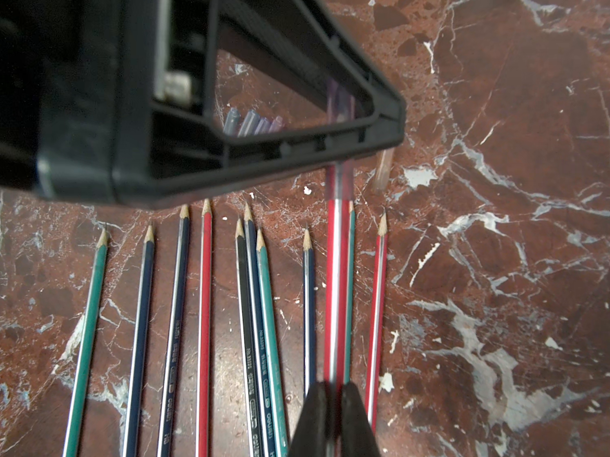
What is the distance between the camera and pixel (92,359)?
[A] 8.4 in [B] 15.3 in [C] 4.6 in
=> [A]
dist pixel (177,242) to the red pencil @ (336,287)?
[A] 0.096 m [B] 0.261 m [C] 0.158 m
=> [C]
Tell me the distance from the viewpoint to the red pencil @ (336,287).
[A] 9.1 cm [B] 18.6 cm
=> [A]
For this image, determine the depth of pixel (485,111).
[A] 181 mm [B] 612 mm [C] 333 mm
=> [A]
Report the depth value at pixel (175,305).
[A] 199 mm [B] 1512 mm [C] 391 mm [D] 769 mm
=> [A]
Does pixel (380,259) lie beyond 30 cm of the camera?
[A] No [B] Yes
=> [A]
